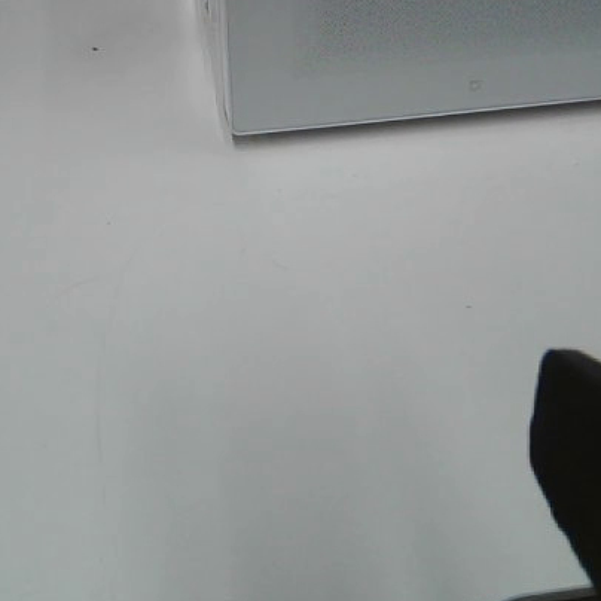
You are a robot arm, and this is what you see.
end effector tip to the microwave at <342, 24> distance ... 15.6 inches
